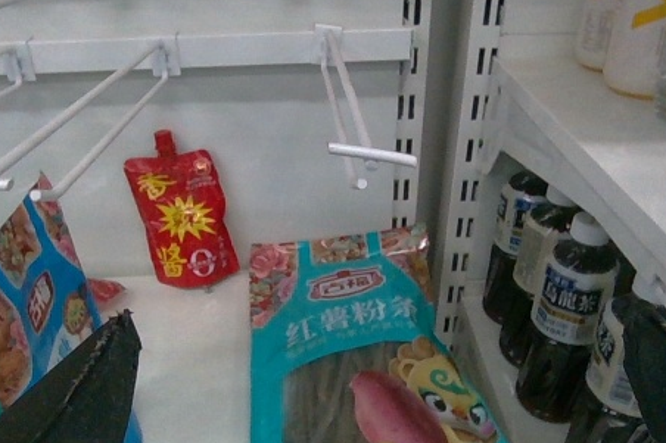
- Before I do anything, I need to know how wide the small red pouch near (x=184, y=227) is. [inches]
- About 3.5 inches.
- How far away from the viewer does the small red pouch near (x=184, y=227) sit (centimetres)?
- About 63.1 centimetres.
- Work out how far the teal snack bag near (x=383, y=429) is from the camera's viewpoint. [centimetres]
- About 43.3 centimetres.
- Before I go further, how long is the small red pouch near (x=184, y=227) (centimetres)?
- About 17.8 centimetres.
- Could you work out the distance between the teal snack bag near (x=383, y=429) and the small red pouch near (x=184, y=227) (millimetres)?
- About 311 millimetres.
